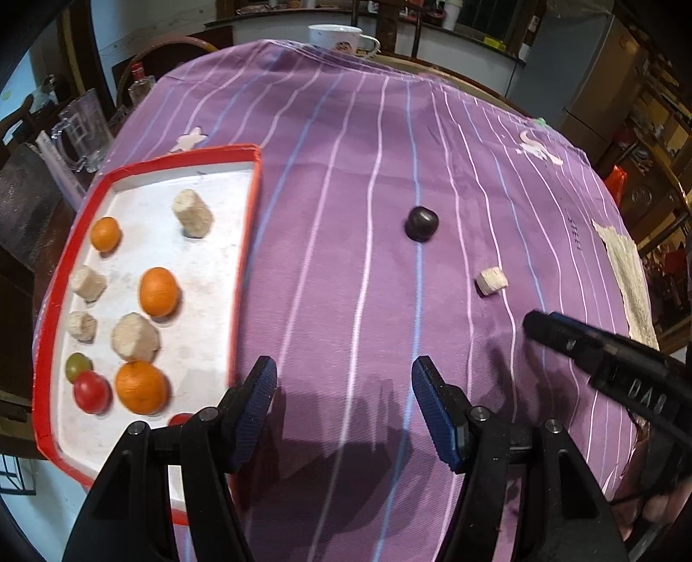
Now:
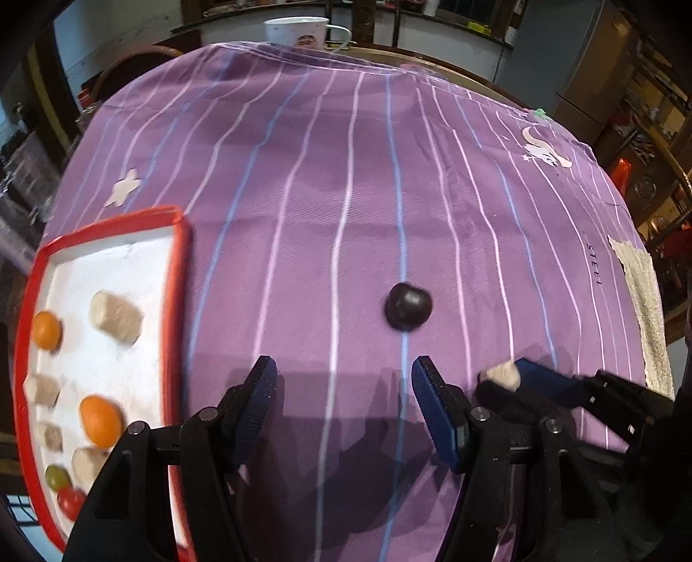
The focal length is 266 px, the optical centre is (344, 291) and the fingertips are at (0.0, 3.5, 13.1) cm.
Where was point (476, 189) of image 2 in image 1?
[474, 166]
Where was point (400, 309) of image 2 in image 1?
[417, 222]
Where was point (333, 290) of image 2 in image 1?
[368, 211]
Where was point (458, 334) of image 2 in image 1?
[458, 251]
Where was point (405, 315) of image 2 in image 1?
[420, 225]
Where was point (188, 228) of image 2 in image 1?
[260, 165]
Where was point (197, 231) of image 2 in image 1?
[263, 170]
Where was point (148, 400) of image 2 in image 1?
[211, 278]
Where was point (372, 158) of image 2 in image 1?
[395, 137]
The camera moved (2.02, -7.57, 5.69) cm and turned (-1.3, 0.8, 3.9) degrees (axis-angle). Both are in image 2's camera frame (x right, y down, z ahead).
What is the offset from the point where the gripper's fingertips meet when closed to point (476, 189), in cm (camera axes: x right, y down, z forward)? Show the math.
Same point in image 1: (474, 166)
Lens distortion: too large to triangulate
Depth by eye ≈ 22.2 cm
Right of the camera ≈ 12.8 cm
Down from the camera ≈ -10.0 cm
Offset = (right, down, depth) - fingertips = (12.8, -10.0, 22.2) - (0.0, 3.5, 13.1) = (12.8, -13.5, 9.1) cm
If I closed now, would that point be between the fingertips? no
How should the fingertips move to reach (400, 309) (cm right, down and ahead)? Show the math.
Same point in image 1: (417, 222)
Lens distortion: small
Corrected for the turn = (417, 222) rotated by (1.3, -0.8, -3.9) degrees = (408, 211)
Disparity in y = 211 - 309 = -98 px
Pixels from centre = 211 - 291 = -80 px
Depth = (focal length · move down - pixels from centre · move ahead) / disparity = (266 · (-7.57) - (-80) · 5.69) / (-98) = (-2013.62 - (-455.2)) / (-98) = -1558.42 / (-98) = 15.9 cm
Right of the camera = (x - centre x) · depth / focal length = (400 - 344) · 15.9 / 266 = 3.3 cm
Down from the camera = (y - centre y) · depth / focal length = (309 - 291) · 15.9 / 266 = 1.1 cm
Offset = (right, down, depth) - fingertips = (3.3, 1.1, 15.9) - (0.0, 3.5, 13.1) = (3.3, -2.4, 2.8) cm
If I closed now, would that point be between the fingertips? no
